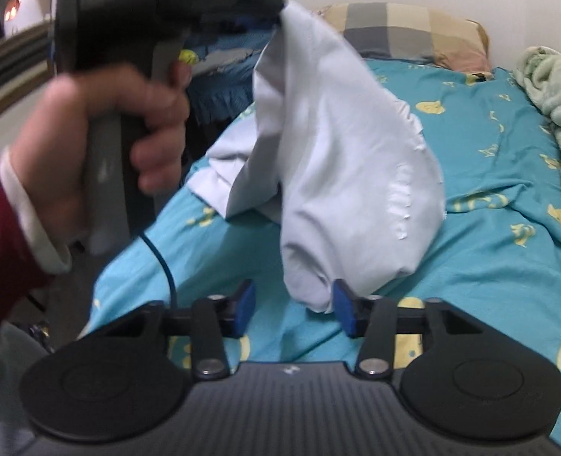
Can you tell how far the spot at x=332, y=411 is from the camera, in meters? It's roughly 0.04 meters from the lens.
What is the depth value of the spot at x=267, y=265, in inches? Approximately 11 inches.
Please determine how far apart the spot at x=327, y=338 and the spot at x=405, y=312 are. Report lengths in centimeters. approx 14 centimeters
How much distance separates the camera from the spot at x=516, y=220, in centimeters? Close to 25 centimeters.
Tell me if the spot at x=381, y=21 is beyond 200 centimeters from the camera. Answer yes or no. No.
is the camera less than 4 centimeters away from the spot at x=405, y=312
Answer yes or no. No.
